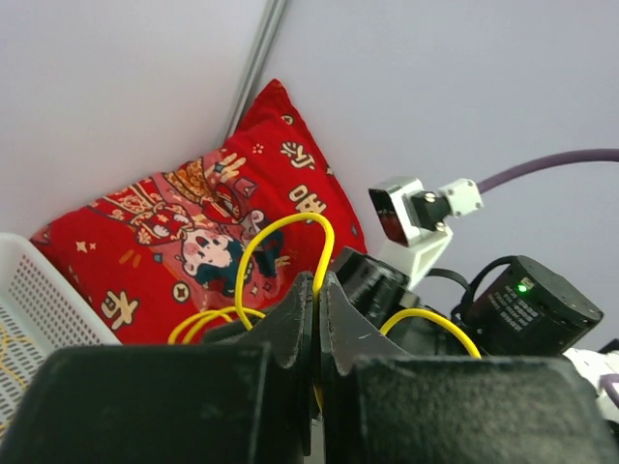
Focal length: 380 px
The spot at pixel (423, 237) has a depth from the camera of 23.7 cm.
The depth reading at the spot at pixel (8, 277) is 60.7 cm.
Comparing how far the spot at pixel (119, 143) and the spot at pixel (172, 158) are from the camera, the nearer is the spot at pixel (119, 143).
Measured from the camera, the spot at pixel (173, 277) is 63.8 cm away.
